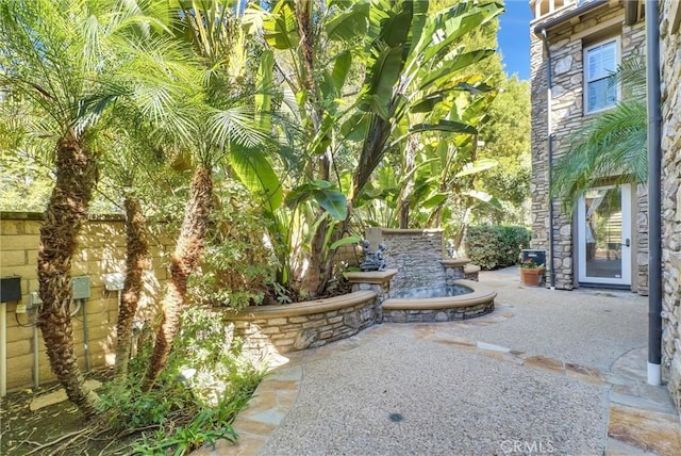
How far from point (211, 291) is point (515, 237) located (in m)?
12.0

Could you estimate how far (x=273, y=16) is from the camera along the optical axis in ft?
13.1

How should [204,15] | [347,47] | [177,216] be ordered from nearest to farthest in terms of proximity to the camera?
[177,216], [204,15], [347,47]

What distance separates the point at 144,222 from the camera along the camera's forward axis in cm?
307

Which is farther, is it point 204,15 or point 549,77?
point 549,77

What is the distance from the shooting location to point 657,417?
2.42m

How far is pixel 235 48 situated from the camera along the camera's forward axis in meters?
4.07

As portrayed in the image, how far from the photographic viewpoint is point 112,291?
11.9 ft

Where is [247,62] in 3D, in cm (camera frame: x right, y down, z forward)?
(-135, -240, 473)

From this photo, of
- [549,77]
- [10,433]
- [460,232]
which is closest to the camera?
[10,433]

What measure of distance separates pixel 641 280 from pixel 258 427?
8119 mm

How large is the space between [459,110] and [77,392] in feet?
27.1

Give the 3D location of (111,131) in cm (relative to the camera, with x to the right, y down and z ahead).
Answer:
(-184, -77, 261)

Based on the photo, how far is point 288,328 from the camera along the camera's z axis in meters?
3.95

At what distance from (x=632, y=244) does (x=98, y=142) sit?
30.3 ft

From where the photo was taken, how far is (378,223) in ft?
24.6

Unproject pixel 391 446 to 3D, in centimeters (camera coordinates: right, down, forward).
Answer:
(34, 146, 217)

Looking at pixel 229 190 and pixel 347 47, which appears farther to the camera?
pixel 347 47

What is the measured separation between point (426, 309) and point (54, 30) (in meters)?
5.11

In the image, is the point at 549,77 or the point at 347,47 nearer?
the point at 347,47

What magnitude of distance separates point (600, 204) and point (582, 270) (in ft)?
5.26

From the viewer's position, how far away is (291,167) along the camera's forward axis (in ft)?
11.7

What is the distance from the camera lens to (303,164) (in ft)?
14.5
